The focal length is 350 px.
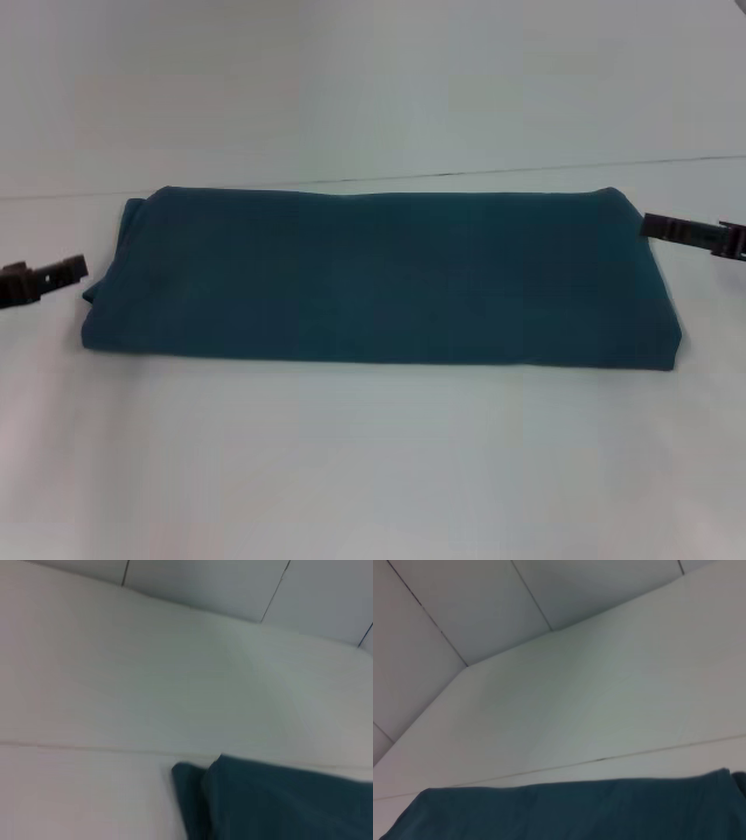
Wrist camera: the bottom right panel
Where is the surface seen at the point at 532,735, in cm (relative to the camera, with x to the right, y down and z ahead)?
(-5.1, 5.9, 60.5)

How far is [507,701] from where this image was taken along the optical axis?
31.30 inches

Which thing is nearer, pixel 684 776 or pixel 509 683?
pixel 684 776

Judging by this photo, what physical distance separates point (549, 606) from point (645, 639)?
0.410 metres

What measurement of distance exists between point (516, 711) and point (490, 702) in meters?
0.150

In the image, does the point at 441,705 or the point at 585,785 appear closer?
the point at 585,785

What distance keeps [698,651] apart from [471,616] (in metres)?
0.775

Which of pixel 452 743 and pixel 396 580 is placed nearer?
pixel 452 743

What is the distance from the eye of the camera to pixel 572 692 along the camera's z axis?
2.171 ft

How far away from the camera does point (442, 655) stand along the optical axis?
1.199 m

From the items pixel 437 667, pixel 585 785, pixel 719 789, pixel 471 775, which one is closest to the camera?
pixel 719 789

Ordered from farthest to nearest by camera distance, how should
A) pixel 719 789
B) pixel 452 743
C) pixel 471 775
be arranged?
1. pixel 452 743
2. pixel 471 775
3. pixel 719 789

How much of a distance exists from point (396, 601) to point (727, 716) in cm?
103.3

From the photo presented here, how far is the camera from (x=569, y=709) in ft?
2.013

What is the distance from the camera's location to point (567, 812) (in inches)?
16.24

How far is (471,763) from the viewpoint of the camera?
0.646 metres

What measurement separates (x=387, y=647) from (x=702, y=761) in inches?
38.34

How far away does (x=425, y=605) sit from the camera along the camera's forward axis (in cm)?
114.8

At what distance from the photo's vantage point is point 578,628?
96.2 cm

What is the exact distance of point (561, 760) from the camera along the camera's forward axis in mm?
504

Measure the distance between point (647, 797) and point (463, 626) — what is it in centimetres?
94.7

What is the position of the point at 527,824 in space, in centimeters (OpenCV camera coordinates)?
(-4.3, 15.0, 43.3)

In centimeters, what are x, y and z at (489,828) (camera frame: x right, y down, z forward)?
(-9.5, 16.6, 46.6)
